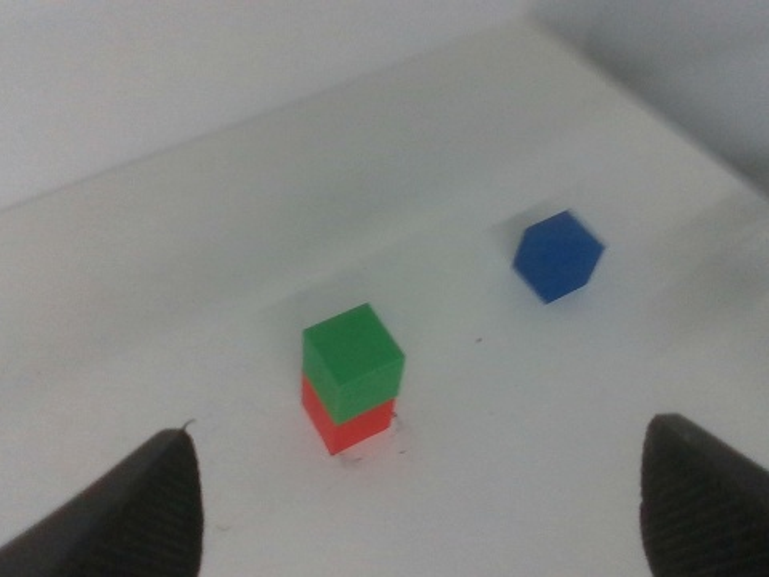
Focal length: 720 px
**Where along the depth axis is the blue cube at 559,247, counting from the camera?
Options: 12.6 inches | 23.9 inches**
23.9 inches

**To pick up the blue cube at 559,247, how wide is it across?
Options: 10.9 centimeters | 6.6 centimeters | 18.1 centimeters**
6.6 centimeters

